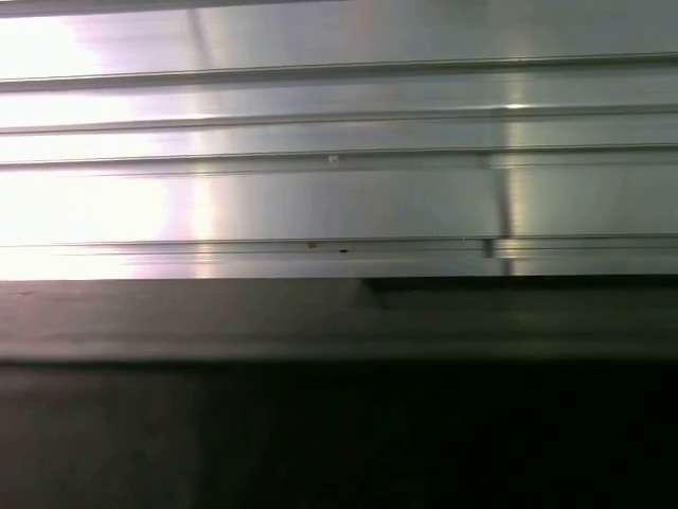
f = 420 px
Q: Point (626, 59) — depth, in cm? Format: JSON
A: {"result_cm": 18.7}
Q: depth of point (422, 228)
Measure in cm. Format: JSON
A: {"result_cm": 19.8}
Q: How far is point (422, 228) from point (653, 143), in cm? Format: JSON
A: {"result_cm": 11.0}
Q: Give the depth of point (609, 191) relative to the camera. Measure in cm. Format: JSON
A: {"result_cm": 19.4}
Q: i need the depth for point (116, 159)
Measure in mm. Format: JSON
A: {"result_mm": 204}
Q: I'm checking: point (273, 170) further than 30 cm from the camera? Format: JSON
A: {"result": false}
